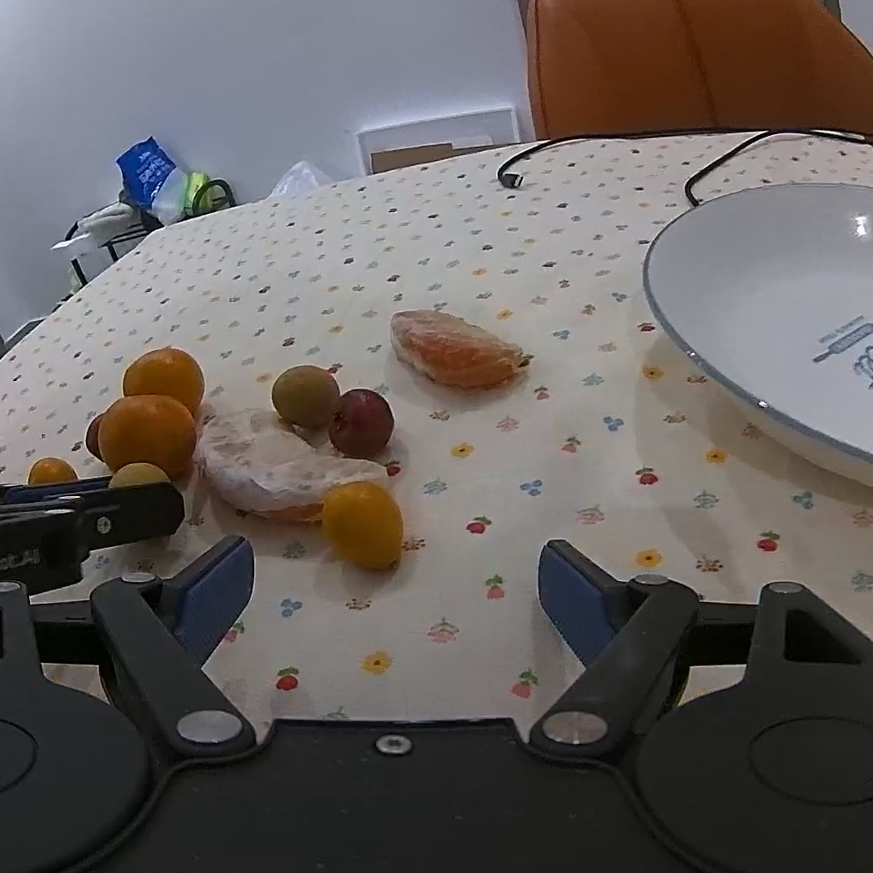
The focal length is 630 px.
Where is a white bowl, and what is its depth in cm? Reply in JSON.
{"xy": [794, 316], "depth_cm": 21.3}
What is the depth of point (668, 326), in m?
0.176
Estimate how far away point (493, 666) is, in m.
0.144
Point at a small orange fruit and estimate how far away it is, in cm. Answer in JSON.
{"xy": [364, 524], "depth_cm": 17.5}
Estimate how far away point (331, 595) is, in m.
0.175
